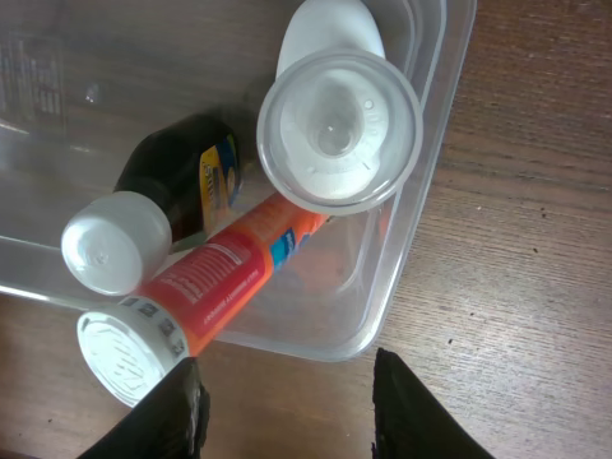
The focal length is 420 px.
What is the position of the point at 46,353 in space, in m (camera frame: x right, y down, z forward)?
(-0.196, 0.094, 0.295)

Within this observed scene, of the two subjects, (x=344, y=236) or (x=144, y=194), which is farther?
(x=344, y=236)

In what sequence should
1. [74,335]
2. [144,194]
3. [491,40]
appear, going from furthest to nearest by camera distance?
[74,335], [491,40], [144,194]

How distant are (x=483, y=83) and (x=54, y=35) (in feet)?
0.725

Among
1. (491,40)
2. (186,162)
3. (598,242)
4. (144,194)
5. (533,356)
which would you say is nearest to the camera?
(144,194)

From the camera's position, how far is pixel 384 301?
14.0 cm

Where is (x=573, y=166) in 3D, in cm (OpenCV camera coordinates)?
(13.1, -3.1, 21.5)

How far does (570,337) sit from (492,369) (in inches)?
1.83

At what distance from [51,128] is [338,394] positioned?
0.812 feet

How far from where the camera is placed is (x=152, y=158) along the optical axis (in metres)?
0.154

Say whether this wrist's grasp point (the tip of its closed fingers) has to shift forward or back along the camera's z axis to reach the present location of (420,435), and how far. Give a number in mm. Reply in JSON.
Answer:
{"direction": "back", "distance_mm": 27}

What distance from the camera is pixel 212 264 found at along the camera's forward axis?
0.449 ft

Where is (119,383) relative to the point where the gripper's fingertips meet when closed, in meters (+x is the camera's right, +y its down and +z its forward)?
(-0.046, 0.010, 0.022)

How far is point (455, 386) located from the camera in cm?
27.3

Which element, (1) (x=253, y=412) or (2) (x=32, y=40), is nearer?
(2) (x=32, y=40)

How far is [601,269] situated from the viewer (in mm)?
235

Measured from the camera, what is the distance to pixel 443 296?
0.249 m

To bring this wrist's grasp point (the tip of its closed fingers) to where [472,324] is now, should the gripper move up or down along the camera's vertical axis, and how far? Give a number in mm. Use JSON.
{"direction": "down", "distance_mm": 22}

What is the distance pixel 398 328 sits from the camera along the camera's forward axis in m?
0.259

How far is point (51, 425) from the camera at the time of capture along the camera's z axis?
325mm

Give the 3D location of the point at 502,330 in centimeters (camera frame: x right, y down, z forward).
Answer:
(11.5, 6.0, 25.4)

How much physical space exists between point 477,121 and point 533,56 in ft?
0.117

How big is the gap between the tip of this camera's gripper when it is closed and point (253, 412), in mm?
227

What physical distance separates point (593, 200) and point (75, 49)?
0.280 m

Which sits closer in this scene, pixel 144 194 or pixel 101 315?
pixel 101 315

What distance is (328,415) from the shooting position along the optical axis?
29.2cm

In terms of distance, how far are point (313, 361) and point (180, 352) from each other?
0.175m
